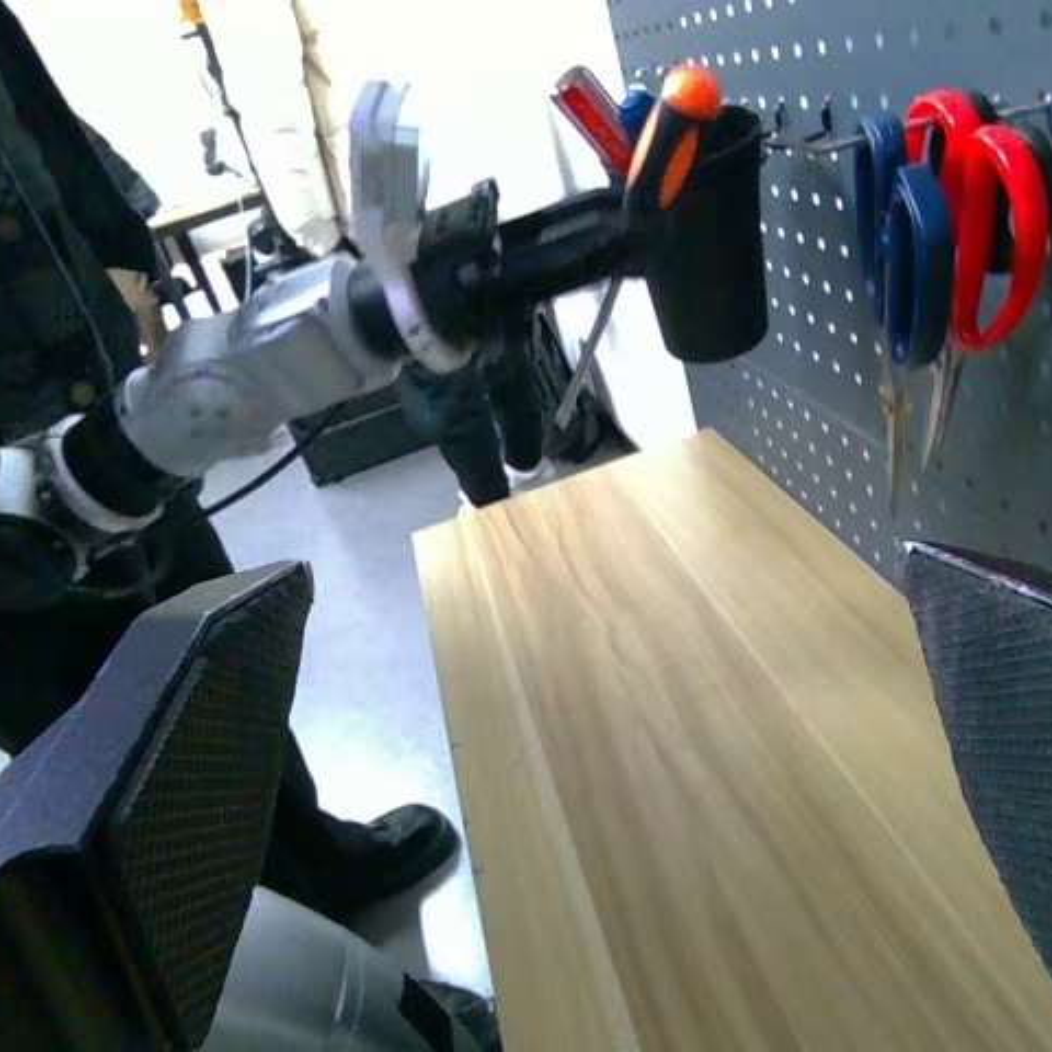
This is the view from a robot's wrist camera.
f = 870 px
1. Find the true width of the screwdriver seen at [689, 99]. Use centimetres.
~2.6 cm.
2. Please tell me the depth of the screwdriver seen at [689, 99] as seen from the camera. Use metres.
~0.362 m.
